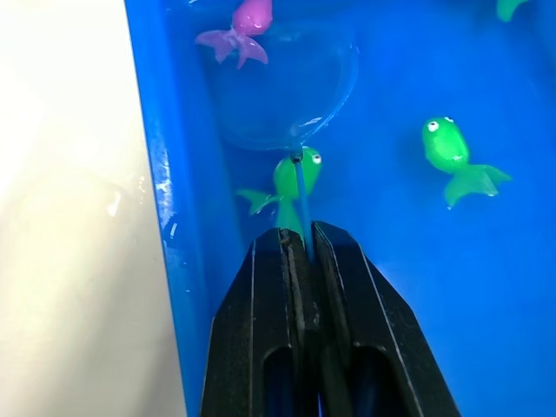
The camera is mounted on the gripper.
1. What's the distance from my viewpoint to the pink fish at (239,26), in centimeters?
15.3 centimeters
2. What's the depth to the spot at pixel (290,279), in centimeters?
6.9 centimeters
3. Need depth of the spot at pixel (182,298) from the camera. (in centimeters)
8.0 centimeters
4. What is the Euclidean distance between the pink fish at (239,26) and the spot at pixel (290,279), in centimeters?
12.9 centimeters
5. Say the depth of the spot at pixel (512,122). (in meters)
0.152 meters
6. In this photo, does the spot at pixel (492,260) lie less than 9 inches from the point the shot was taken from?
Yes
